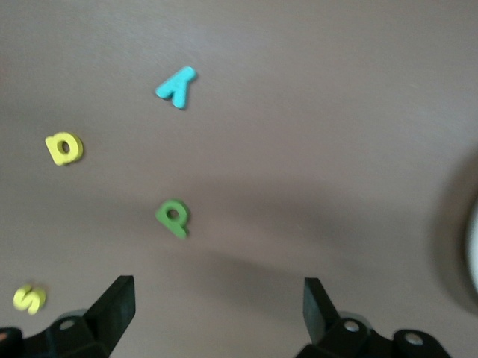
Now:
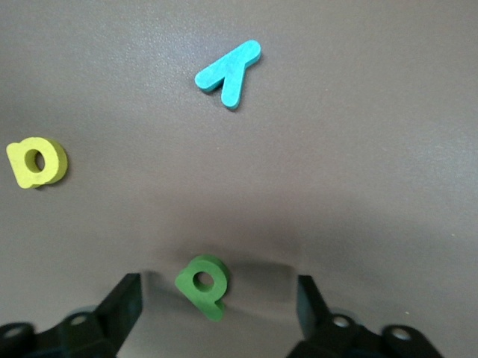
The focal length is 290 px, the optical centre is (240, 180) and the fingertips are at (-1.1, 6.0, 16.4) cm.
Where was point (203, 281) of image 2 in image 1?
[172, 215]
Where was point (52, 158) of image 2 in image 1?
[74, 145]
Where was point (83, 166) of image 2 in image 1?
[92, 149]
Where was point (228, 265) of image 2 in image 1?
[187, 204]
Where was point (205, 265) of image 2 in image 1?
[173, 205]
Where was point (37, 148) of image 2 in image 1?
[64, 139]
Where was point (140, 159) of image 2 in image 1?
[128, 143]
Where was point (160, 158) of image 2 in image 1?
[140, 141]
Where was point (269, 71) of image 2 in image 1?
[202, 84]
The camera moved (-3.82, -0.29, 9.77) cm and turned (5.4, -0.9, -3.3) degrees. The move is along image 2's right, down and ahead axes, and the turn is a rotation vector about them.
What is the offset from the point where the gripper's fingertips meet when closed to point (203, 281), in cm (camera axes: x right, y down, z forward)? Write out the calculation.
Match in image 1: (172, 215)
Lens distortion: small
Without the rotation = (172, 215) rotated by (-5.4, 0.9, 3.3) degrees = (173, 239)
Parallax in y = 239 − 281 = -42 px
Pixels from centre = 239 − 180 = 59 px
Depth = (focal length × move down − pixels from centre × move ahead) / parallax = (290 × (-0.29) − 59 × 9.77) / (-42) = (-84.1 − 576.43) / (-42) = -660.53 / (-42) = 15.7 cm
Right of the camera = (x − centre x) × depth / focal length = (203 − 240) × 15.7 / 290 = -2.0 cm
Down from the camera = (y − centre y) × depth / focal length = (281 − 180) × 15.7 / 290 = 5.5 cm
From the fingertips = (right, down, depth) − fingertips = (-2.0, 5.5, 15.7) − (-1.1, 6.0, 16.4) = (-0.9, -0.5, -0.7) cm
Between the fingers? yes
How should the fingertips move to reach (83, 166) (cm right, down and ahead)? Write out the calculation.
Match in image 1: (92, 149)
Lens distortion: small, but there's too little parallax to triangulate reliably
Depth by eye ≈ 15.4 cm
Right of the camera ≈ -8.5 cm
Down from the camera ≈ -0.7 cm
From the fingertips = (right, down, depth) − fingertips = (-8.5, -0.7, 15.4) − (-1.1, 6.0, 16.4) = (-7.4, -6.7, -1.0) cm
Between the fingers? no
